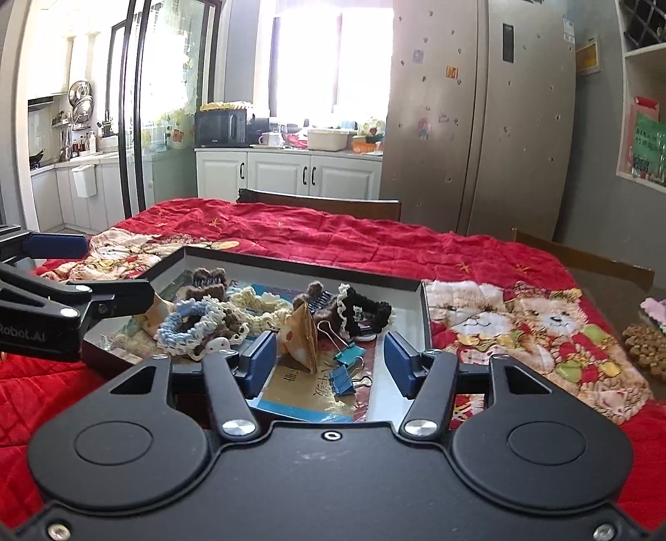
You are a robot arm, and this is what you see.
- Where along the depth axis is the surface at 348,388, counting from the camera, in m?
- 0.231 m.
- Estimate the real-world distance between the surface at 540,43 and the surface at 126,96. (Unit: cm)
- 226.8 cm.
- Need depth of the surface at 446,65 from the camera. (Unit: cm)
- 110.3 cm.
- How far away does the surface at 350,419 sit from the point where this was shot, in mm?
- 211 mm.
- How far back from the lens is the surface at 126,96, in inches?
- 54.5 in.
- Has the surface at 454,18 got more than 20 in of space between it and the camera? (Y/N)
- Y.
